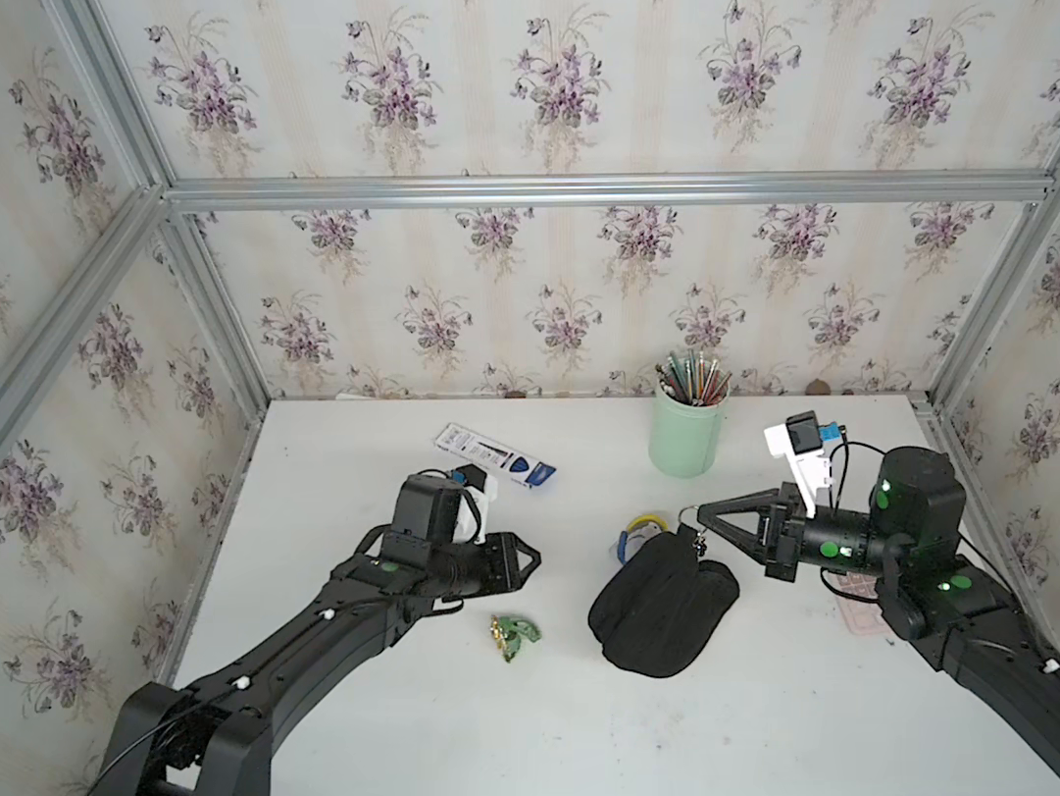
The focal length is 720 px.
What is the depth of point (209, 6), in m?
0.816
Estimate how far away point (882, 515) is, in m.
0.613
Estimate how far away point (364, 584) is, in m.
0.620
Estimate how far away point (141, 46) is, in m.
0.839
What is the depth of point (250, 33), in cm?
83.9
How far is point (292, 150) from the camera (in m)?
0.953
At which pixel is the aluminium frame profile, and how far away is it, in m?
(173, 191), 0.950 m
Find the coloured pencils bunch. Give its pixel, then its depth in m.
(697, 382), 1.071 m
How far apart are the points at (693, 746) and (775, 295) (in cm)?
68.5
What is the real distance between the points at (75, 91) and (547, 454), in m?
0.740
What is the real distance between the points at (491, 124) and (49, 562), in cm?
73.8
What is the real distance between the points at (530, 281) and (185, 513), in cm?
61.6
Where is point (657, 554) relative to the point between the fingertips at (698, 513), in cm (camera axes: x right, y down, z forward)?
-3.7, 4.4, 3.6
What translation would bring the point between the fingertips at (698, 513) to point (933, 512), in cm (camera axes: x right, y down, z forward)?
16.3, -1.1, -14.1
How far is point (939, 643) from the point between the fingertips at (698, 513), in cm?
23.9
